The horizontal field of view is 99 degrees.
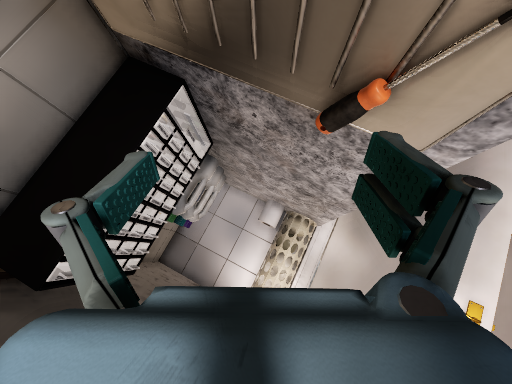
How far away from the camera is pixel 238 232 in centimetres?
104.4

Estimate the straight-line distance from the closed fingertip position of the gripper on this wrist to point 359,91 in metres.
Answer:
0.196

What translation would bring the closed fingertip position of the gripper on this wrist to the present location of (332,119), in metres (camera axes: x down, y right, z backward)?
(-0.080, 0.099, -0.157)

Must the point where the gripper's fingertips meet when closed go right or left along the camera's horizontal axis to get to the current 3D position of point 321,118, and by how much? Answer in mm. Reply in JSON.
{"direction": "right", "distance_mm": 89}

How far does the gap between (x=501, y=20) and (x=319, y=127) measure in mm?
181

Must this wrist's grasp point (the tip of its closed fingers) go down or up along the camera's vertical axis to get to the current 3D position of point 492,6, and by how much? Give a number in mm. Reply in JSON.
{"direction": "up", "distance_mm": 115}

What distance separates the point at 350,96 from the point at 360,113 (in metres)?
0.023

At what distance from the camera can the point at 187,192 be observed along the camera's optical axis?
781 millimetres

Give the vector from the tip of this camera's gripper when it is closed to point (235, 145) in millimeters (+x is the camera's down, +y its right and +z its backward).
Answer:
(-114, -58, -479)

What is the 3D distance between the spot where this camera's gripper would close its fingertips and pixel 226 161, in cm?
66.9

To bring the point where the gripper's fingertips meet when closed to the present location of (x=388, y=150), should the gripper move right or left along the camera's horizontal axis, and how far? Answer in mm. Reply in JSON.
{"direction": "right", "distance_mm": 60}

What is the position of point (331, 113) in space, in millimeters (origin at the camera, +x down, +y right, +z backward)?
(-102, 98, -283)

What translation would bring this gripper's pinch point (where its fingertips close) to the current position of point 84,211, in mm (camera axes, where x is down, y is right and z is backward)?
(23, -66, 47)

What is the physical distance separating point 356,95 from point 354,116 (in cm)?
2.4

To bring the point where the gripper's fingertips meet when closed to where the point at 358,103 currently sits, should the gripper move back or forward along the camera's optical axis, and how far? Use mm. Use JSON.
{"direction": "forward", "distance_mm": 121}

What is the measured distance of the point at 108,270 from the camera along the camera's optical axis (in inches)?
2.42

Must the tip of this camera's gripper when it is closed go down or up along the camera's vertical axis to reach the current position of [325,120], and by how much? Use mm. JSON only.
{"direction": "up", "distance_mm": 81}

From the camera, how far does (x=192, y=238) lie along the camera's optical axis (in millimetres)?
1042

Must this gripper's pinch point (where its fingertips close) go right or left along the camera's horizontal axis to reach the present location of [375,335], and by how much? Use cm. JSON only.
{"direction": "right", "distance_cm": 1.7}

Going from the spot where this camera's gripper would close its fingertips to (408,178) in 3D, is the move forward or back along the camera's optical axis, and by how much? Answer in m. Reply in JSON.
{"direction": "back", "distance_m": 0.040}
